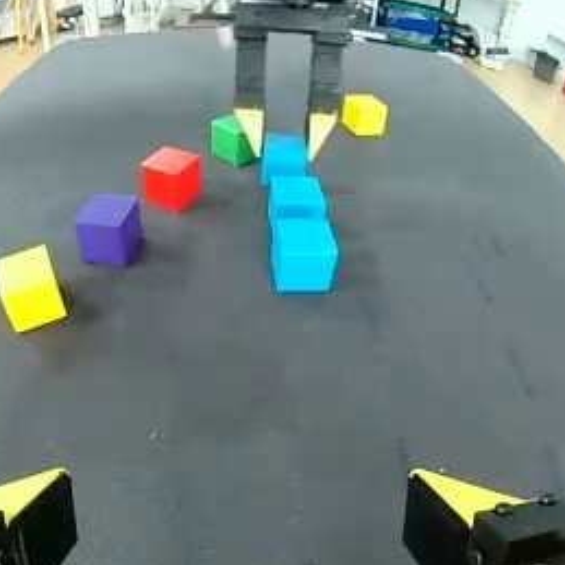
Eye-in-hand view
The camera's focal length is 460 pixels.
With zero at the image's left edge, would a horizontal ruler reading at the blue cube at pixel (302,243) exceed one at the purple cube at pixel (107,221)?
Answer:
yes
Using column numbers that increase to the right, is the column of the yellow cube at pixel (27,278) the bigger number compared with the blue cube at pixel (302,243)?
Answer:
no
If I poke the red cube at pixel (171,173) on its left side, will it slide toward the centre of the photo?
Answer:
yes
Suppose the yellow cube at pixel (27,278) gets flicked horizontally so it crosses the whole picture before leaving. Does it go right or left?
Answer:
right
